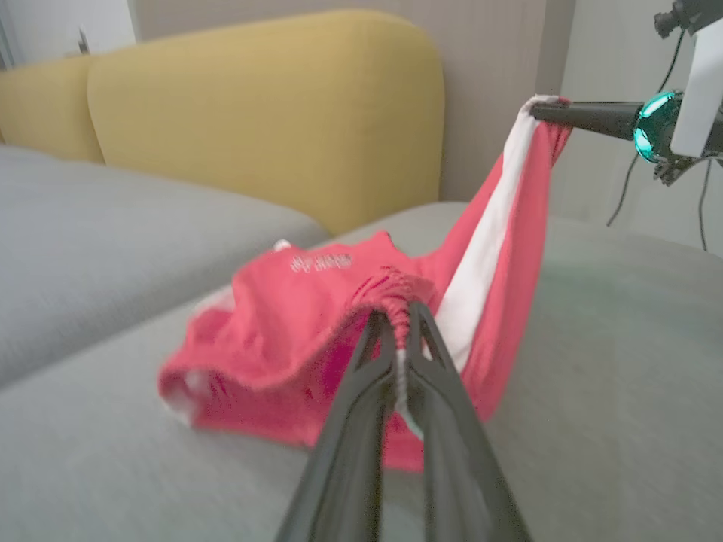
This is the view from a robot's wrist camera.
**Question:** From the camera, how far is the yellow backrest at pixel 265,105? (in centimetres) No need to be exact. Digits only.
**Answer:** 74

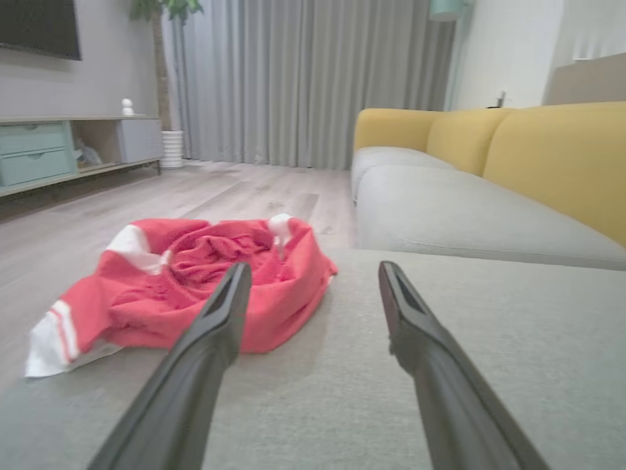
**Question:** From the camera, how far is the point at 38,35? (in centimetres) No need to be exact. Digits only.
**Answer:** 191

